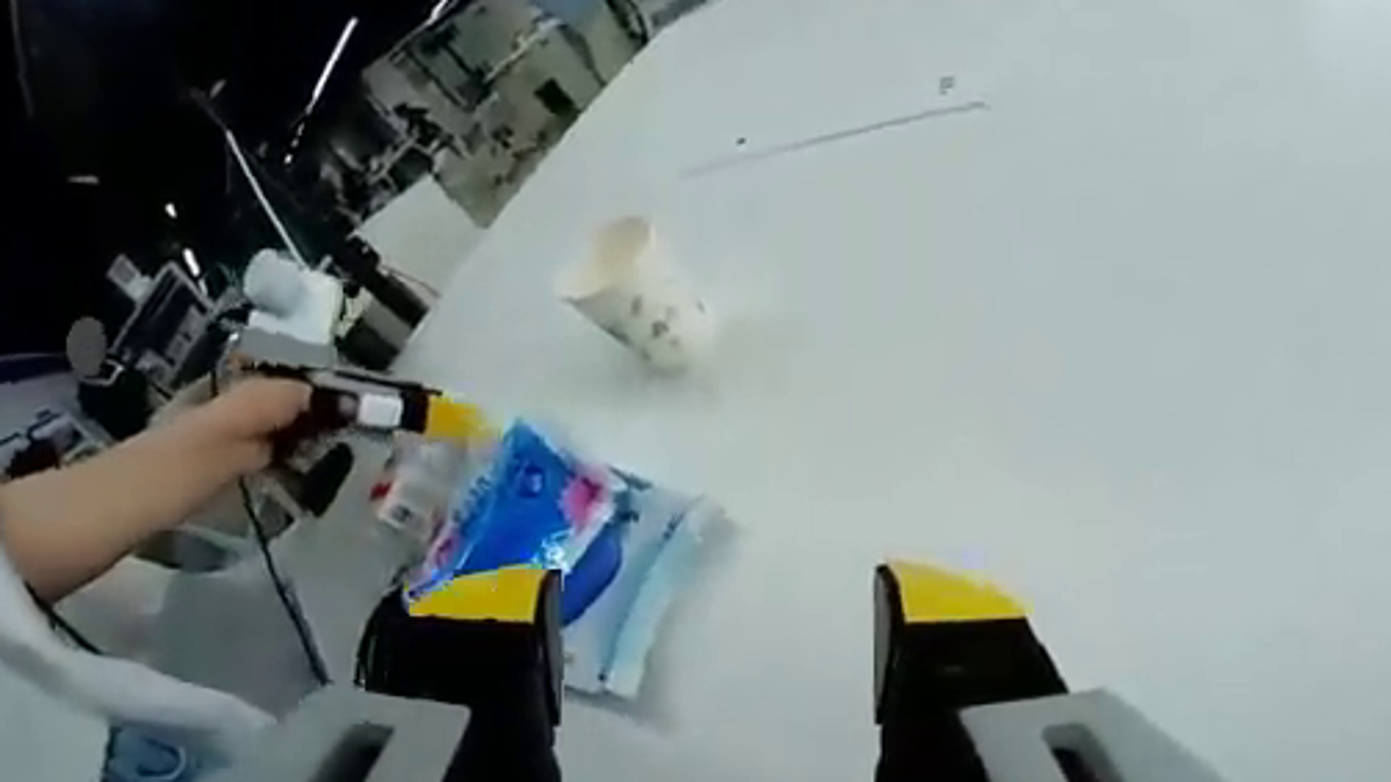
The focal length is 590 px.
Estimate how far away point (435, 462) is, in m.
0.389
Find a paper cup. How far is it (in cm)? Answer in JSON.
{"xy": [623, 285], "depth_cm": 31.1}
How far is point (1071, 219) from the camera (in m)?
0.249
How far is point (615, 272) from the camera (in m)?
0.314
